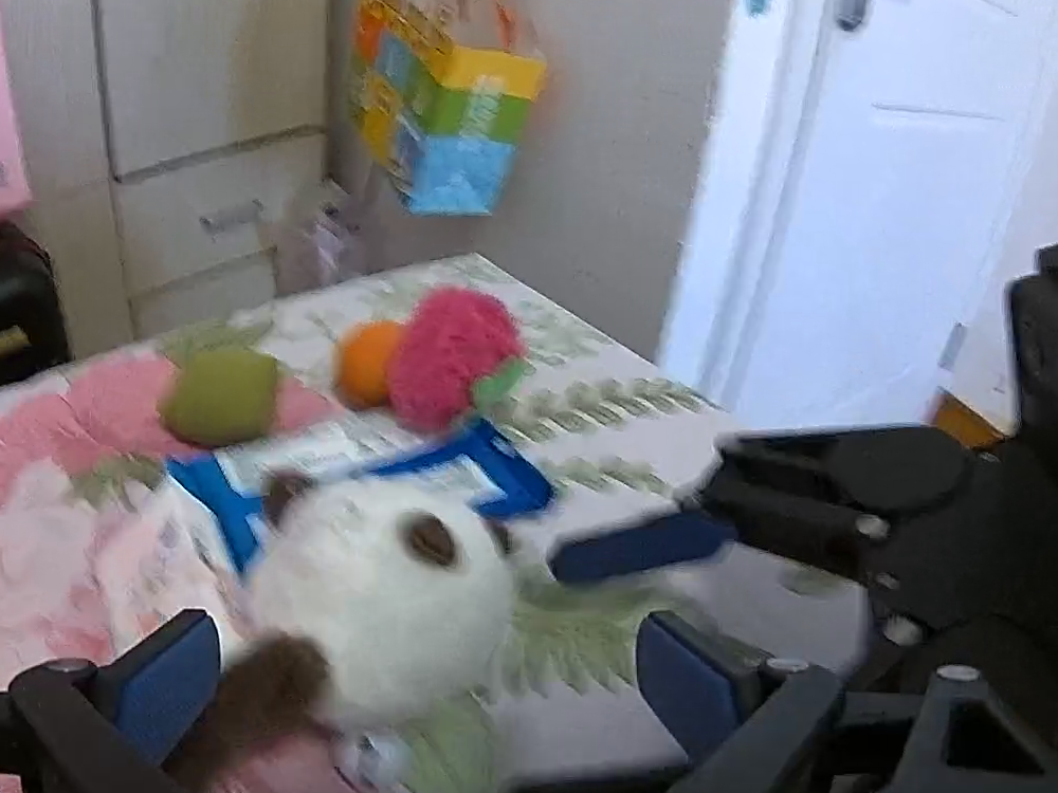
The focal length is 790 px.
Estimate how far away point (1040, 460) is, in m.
0.17
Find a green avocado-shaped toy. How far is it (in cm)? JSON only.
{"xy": [221, 399], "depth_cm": 31.1}
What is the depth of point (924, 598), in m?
0.16
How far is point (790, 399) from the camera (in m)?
0.99
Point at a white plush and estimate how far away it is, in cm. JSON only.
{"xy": [409, 632], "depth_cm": 19.0}
